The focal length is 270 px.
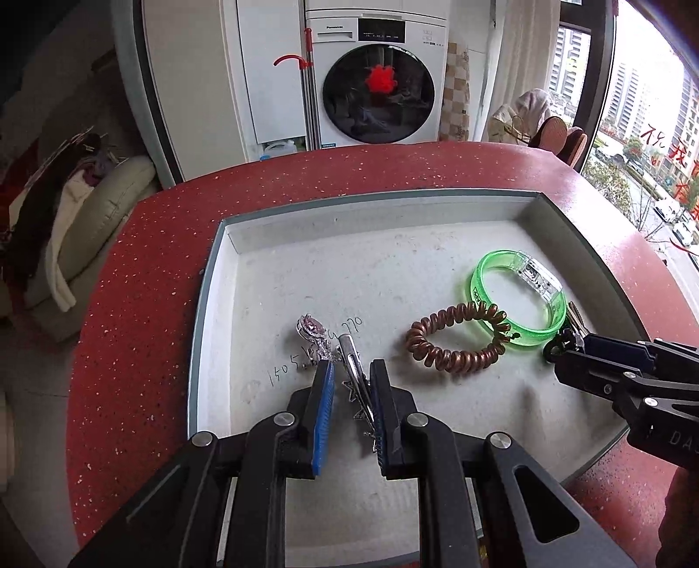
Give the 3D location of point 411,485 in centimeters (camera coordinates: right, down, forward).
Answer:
(2.8, 8.9, 10.4)

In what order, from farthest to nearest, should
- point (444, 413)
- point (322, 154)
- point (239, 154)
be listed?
1. point (239, 154)
2. point (322, 154)
3. point (444, 413)

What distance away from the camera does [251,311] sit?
0.167 meters

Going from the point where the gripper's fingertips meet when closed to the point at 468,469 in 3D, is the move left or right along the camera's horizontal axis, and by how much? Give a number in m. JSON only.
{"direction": "right", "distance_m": 0.034}

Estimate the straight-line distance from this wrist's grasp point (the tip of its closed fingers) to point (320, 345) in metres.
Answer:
0.023

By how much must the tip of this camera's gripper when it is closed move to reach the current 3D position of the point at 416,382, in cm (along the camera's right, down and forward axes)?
(3.5, 1.0, 0.6)

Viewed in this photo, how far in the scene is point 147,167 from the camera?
656 mm

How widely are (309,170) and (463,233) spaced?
7.47 inches

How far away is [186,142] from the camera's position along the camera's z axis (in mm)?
673

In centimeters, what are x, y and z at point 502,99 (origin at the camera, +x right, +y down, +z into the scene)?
(66.3, -88.1, 81.1)

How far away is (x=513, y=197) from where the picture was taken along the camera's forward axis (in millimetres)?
204

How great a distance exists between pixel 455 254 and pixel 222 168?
0.914 meters

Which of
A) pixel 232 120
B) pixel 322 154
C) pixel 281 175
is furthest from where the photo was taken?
pixel 232 120

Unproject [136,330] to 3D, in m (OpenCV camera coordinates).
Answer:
(-0.173, 0.026, 0.164)

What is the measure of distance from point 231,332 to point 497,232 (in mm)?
229

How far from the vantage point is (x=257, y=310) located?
167 millimetres

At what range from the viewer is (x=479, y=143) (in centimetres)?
35.9

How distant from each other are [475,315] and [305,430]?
108 mm

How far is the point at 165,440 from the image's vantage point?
11.7cm

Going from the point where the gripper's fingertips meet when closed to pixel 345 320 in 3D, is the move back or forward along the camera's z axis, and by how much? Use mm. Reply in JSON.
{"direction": "forward", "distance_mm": 31}

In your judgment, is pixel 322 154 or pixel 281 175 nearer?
pixel 281 175

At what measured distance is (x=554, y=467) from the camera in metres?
0.097

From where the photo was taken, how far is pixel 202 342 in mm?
122

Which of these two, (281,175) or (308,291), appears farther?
(281,175)

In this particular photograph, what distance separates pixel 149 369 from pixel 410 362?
17.4cm

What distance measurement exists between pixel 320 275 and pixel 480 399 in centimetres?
12.8
